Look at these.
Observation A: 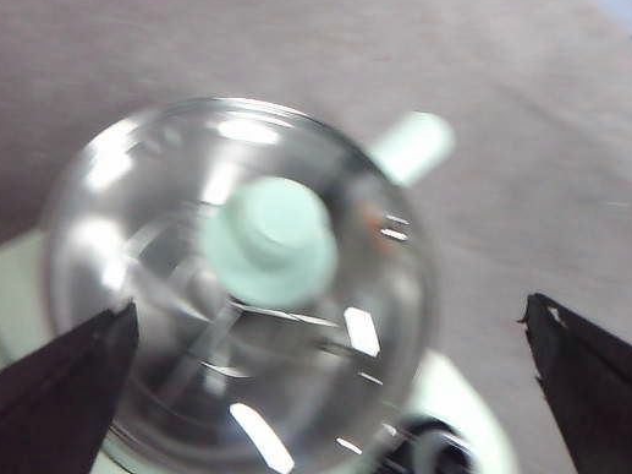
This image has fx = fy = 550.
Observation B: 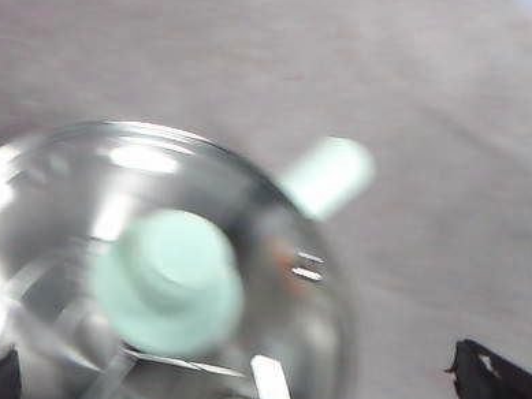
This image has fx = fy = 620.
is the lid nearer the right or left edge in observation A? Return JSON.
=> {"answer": "left"}
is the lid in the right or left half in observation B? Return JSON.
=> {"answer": "left"}
